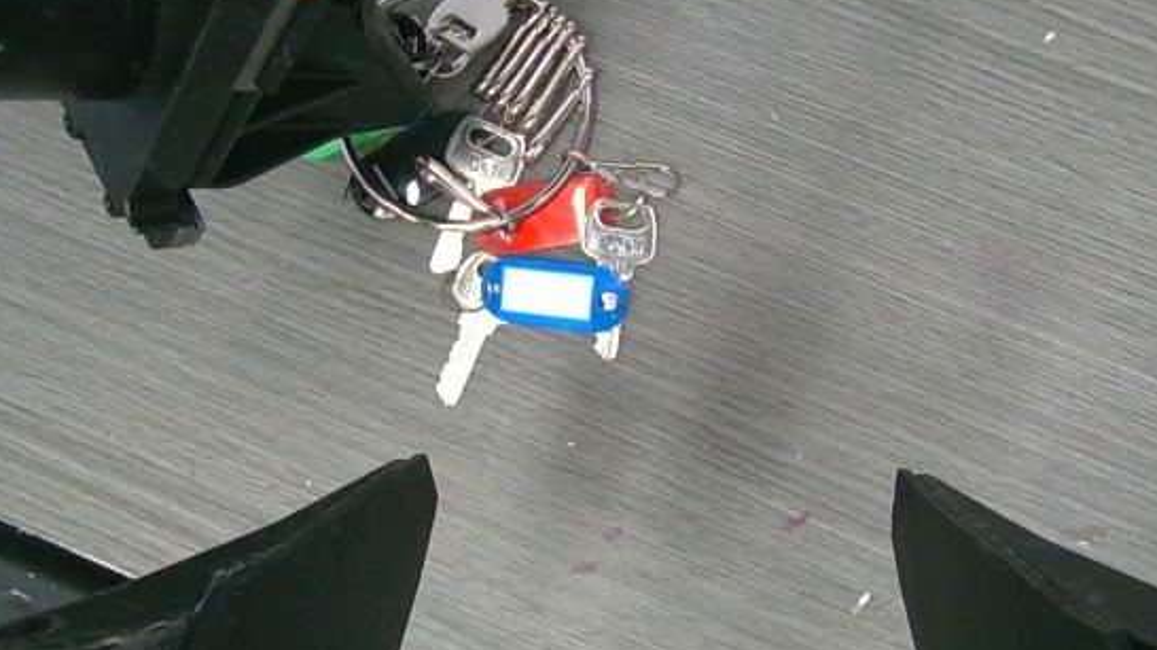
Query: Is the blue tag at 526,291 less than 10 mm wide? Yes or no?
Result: no
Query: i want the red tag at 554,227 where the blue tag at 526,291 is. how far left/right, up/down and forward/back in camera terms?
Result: left by 9 mm; down by 21 mm; back by 1 mm
